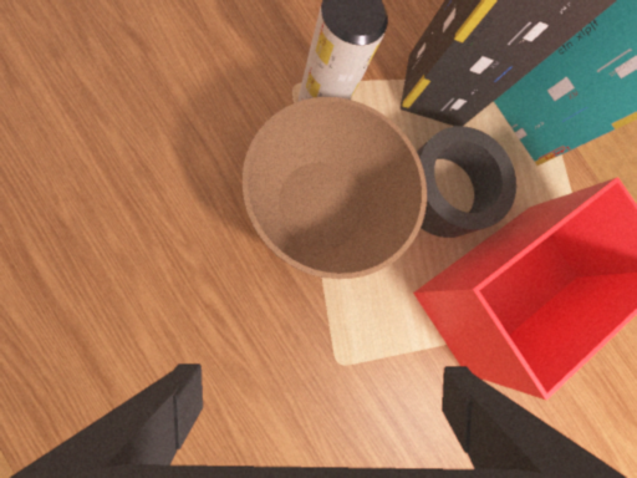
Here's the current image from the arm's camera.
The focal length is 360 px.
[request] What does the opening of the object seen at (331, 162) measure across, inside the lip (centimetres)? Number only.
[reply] 16
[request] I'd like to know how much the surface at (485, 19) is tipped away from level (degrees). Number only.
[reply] 90
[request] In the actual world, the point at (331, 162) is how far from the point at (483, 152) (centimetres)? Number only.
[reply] 16
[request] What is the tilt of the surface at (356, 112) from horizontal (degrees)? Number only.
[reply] 80
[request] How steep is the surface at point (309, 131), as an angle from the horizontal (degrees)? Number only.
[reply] 63
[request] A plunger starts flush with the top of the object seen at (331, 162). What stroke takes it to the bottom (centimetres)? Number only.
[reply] 7
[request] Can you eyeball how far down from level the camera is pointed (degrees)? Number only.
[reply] 75
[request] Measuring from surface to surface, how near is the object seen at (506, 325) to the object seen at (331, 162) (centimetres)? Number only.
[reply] 5
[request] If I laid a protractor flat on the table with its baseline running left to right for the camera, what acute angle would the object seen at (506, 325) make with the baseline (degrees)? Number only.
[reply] 33
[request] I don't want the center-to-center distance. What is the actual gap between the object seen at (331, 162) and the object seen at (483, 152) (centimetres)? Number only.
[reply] 1
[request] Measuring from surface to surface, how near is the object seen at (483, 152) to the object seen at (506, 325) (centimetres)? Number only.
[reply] 2
